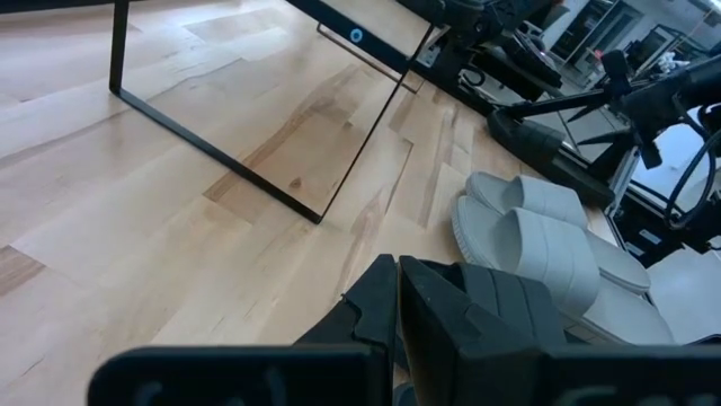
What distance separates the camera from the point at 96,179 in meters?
0.26

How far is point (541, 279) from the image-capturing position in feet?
1.06

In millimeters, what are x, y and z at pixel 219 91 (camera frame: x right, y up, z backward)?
(-156, 124, -392)

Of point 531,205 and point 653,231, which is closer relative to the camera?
point 531,205

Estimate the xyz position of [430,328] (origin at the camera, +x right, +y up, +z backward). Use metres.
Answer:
(0.013, -0.024, -0.070)

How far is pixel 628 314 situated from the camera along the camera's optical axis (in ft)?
1.28

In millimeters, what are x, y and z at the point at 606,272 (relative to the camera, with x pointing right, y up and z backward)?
(281, -76, -418)

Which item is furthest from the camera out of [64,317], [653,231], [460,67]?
[653,231]

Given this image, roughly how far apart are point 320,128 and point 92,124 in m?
0.22

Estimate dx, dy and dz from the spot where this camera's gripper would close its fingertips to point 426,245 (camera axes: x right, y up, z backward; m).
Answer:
(0.053, -0.020, -0.259)

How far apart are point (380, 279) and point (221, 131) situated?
314mm

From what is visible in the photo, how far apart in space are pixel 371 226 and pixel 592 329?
0.24m

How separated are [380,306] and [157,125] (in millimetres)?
326

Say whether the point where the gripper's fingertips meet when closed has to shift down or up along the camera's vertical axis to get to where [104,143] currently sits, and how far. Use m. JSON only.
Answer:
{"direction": "up", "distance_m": 0.069}

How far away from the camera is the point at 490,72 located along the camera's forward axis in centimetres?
73.2

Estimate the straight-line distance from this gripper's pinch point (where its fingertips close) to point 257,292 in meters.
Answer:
0.17

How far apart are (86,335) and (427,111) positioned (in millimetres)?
547

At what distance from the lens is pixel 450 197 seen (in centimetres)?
45.6

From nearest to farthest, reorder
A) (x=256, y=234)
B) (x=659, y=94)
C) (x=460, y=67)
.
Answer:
(x=256, y=234)
(x=659, y=94)
(x=460, y=67)

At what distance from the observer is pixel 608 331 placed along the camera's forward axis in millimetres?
355

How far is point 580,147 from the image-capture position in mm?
755

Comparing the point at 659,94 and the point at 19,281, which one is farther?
the point at 659,94

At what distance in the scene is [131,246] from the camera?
0.24 m

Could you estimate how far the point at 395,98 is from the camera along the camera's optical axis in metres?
0.59

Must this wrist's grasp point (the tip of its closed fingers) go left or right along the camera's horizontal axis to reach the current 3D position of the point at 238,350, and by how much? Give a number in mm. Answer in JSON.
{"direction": "left", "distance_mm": 22}

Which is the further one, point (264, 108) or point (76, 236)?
point (264, 108)

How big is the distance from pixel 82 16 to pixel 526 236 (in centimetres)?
50.7
